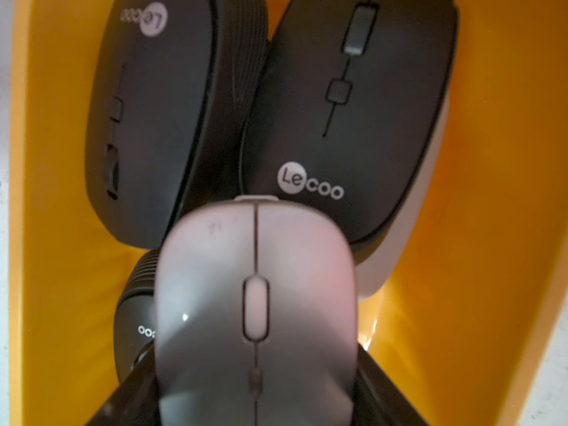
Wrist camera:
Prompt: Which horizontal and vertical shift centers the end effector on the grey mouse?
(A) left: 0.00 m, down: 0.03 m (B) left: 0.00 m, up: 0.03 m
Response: B

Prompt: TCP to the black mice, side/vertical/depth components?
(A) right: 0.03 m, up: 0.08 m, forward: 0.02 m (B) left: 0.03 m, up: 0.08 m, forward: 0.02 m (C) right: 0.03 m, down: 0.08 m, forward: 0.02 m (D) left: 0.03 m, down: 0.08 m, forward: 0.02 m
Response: B

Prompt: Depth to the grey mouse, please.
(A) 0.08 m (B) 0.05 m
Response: A

